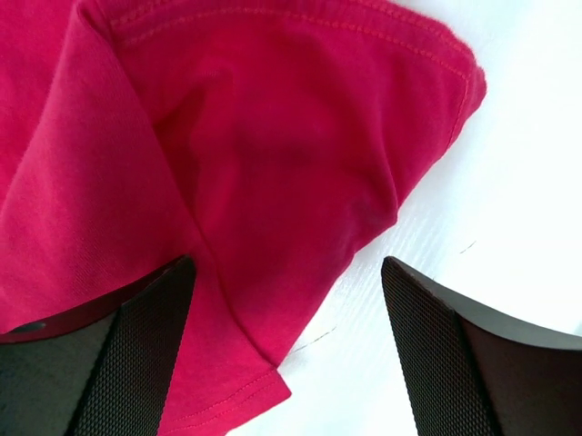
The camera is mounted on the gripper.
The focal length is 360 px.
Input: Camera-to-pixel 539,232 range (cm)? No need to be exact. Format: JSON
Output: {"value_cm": 18}
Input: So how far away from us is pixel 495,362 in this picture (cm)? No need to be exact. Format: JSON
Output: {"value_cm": 7}
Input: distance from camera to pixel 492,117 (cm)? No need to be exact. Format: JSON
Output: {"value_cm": 16}
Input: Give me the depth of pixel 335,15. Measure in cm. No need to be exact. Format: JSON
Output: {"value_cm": 11}
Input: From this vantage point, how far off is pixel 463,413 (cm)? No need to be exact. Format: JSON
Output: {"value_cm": 8}
